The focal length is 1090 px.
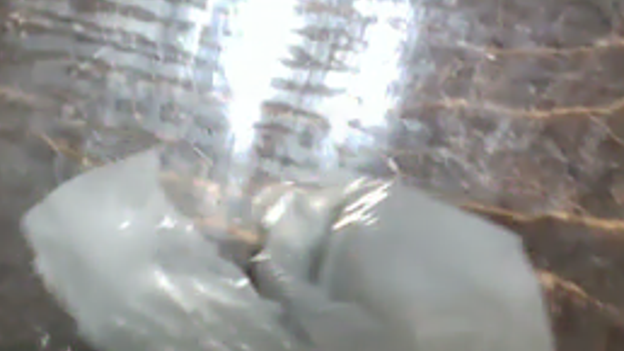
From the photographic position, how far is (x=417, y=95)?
16.01 inches

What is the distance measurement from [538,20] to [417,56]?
46 millimetres

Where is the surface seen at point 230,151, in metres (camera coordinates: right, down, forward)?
(-0.030, -0.009, 0.402)

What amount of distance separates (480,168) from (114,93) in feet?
0.449

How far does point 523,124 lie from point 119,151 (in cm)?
14.9

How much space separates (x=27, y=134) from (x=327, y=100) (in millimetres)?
110

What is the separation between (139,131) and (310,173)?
65 mm

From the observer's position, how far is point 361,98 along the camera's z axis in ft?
1.330

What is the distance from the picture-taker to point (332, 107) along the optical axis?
405mm

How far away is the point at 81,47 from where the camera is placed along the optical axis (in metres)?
0.397

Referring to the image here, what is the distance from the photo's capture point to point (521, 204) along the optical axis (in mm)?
411

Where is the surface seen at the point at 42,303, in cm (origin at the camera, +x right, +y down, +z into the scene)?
(-9.9, 4.7, 39.8)

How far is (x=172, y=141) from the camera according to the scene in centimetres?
40.0

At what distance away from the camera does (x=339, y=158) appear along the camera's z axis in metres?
0.405

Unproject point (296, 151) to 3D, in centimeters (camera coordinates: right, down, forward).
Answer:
(-0.6, -0.9, 40.4)

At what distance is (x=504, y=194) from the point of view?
410 mm

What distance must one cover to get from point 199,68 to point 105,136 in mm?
42

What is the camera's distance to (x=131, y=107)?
0.399 m
